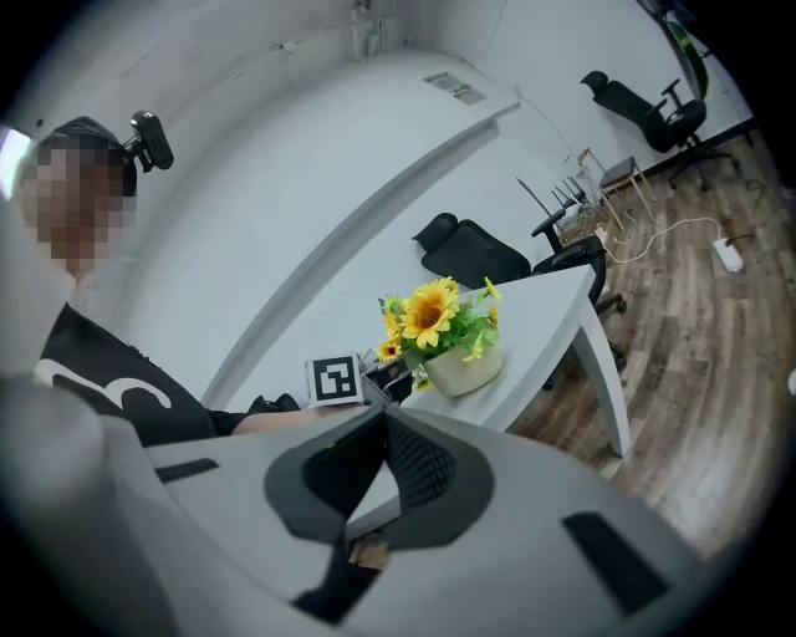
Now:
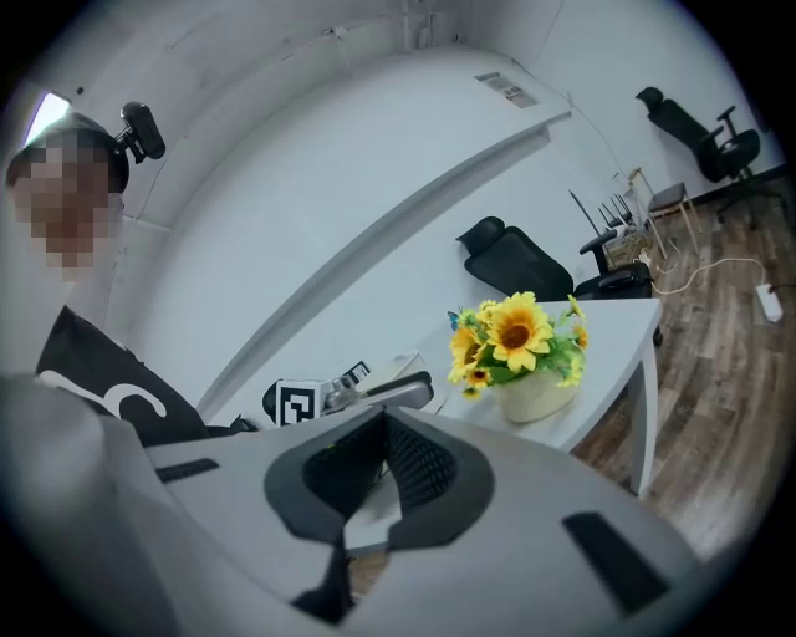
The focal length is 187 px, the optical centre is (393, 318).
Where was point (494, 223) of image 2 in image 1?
[447, 219]
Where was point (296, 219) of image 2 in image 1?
[257, 235]
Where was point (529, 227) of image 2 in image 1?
[483, 218]
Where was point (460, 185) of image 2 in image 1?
[413, 186]
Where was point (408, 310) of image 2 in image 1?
[374, 311]
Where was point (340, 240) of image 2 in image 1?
[300, 251]
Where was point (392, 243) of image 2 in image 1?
[352, 248]
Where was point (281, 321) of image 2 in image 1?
[253, 337]
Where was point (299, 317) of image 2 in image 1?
[270, 331]
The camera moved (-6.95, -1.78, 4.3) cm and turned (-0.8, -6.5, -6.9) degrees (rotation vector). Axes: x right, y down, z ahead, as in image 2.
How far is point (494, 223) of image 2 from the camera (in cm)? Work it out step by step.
Same point in image 1: (447, 219)
Lens distortion: too large to triangulate
Estimated depth ≈ 98.8 cm
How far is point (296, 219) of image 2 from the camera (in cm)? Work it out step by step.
Same point in image 1: (257, 235)
Lens distortion: too large to triangulate
Estimated depth ≈ 100.0 cm
